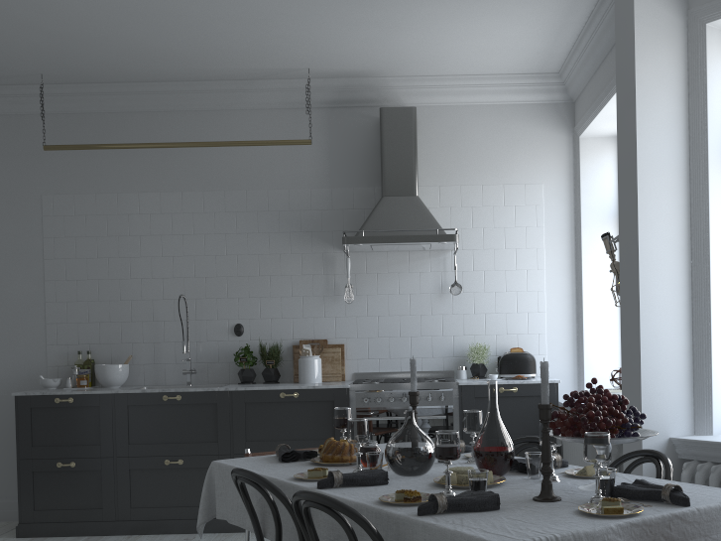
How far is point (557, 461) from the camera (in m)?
3.337
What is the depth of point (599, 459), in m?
2.621
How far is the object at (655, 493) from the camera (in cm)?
270.7
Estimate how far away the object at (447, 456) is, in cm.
280.9
